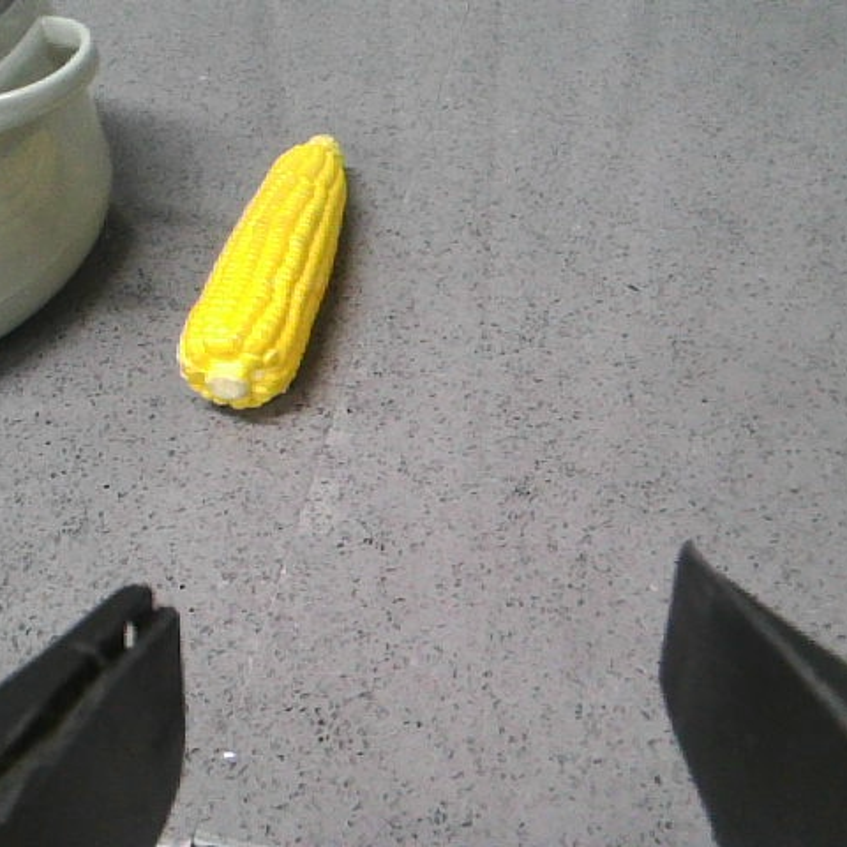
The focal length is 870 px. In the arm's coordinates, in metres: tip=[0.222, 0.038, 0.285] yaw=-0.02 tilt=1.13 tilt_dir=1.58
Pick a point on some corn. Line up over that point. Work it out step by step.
Corn: pixel (247, 330)
Spot straight below the gripper: below the image
Offset right in the image ≈ -0.072 m
Offset up in the image ≈ 0.202 m
Image right, in the arm's axes = (cos(yaw), sin(yaw)) = (cos(-0.02), sin(-0.02)) = (1.000, -0.020)
Image up, in the arm's axes = (-sin(yaw), cos(yaw)) = (0.020, 1.000)
Move = offset right × image right + offset up × image up = -0.072 × (1.000, -0.020) + 0.202 × (0.020, 1.000) = (-0.068, 0.203) m
Goal = tip + move = (0.222, 0.038) + (-0.068, 0.203) = (0.154, 0.241) m
Distance to move = √((-0.068)² + 0.203²) = 0.214 m
Lined up before moving (within 0.02 m)? 0.214 ≥ 0.02, so no
